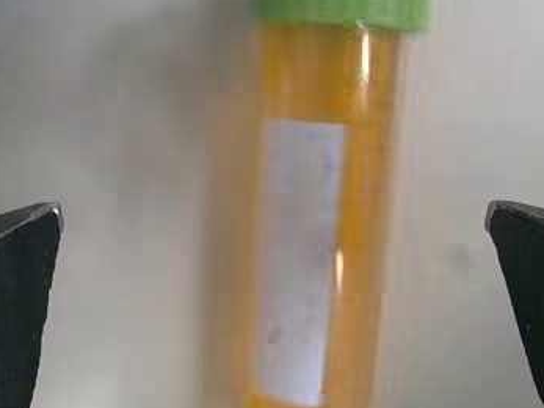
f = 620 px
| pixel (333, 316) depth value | 0.126 m. |
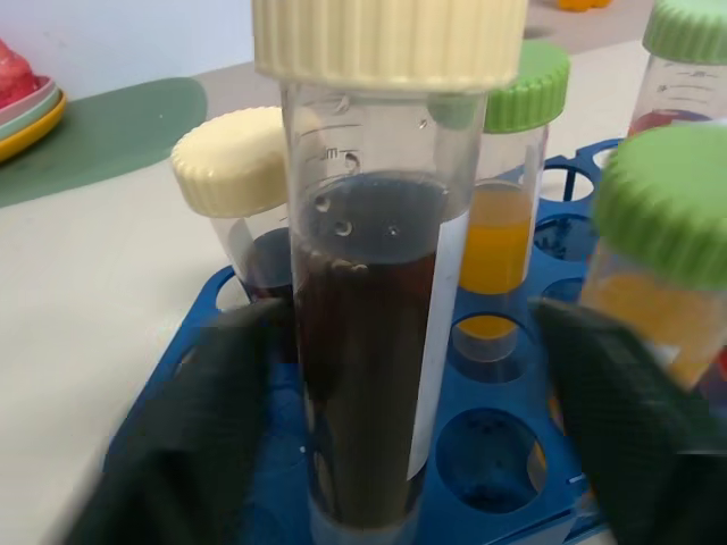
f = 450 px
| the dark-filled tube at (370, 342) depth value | 0.073 m. |
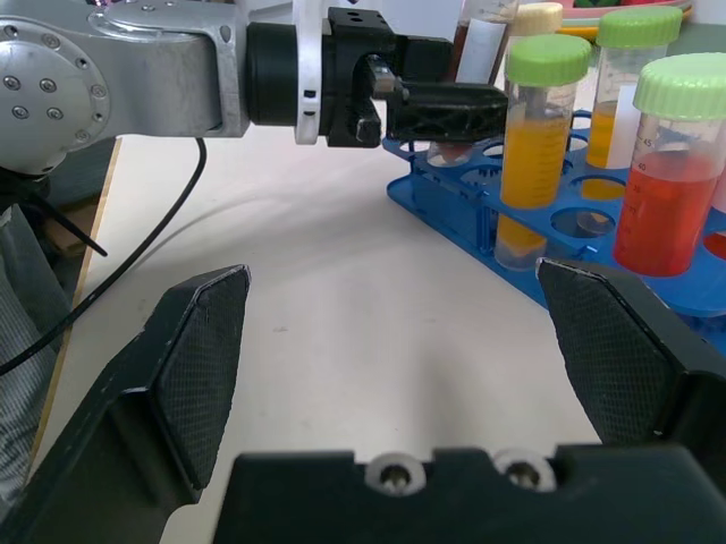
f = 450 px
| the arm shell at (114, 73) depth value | 0.177 m. |
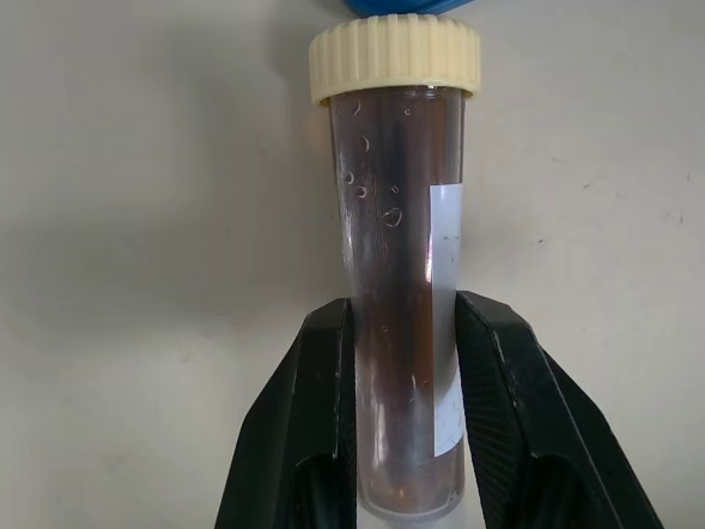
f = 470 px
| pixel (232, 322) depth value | 0.122 m. |
